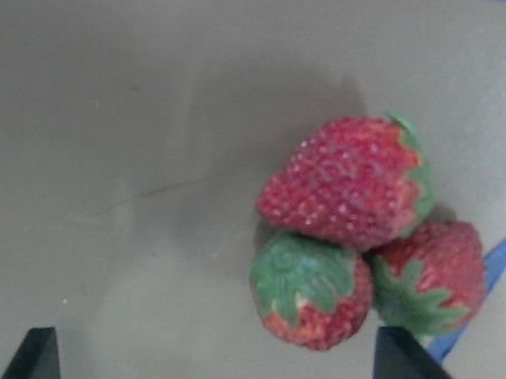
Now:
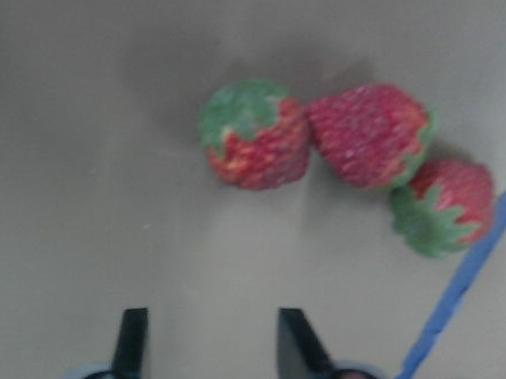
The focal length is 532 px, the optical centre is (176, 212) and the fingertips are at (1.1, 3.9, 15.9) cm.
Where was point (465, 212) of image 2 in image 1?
[452, 294]
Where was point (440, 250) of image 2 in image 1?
[423, 335]
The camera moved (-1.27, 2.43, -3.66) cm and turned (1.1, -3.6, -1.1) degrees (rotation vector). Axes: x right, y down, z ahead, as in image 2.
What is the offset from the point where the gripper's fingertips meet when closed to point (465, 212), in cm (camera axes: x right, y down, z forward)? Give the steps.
Match in image 1: (452, 294)
Lens distortion: small
With the camera's turn undone = (452, 294) rotated by (-1.1, 3.6, 1.1) degrees = (495, 313)
Disparity in y = 313 - 212 = 101 px
Pixels from centre = 313 - 212 = 101 px
Depth = (focal length * move down - pixels from centre * move ahead) / disparity = (532 * 2.43 - 101 * (-3.66)) / 101 = (1292.76 - (-369.66)) / 101 = 1662.42 / 101 = 16.5 cm
Right of the camera = (x - centre x) * depth / focal length = (465 - 176) * 16.5 / 532 = 9.0 cm
Down from the camera = (y - centre y) * depth / focal length = (212 - 212) * 16.5 / 532 = 0.0 cm
From the fingertips = (right, down, depth) - fingertips = (9.0, 0.0, 16.5) - (1.1, 3.9, 15.9) = (7.9, -3.9, 0.6) cm
Between the fingers? no
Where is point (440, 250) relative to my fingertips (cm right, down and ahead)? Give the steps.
Match in image 1: (423, 335)
Lens distortion: small
With the camera's turn undone = (423, 335) rotated by (-1.1, 3.6, 1.1) degrees = (464, 355)
Disparity in y = 355 - 250 = 105 px
Pixels from centre = 355 - 212 = 143 px
Depth = (focal length * move down - pixels from centre * move ahead) / disparity = (532 * 2.43 - 143 * (-3.66)) / 105 = (1292.76 - (-523.38)) / 105 = 1816.14 / 105 = 17.3 cm
Right of the camera = (x - centre x) * depth / focal length = (440 - 176) * 17.3 / 532 = 8.6 cm
Down from the camera = (y - centre y) * depth / focal length = (250 - 212) * 17.3 / 532 = 1.2 cm
From the fingertips = (right, down, depth) - fingertips = (8.6, 1.2, 17.3) - (1.1, 3.9, 15.9) = (7.5, -2.7, 1.4) cm
Between the fingers? no
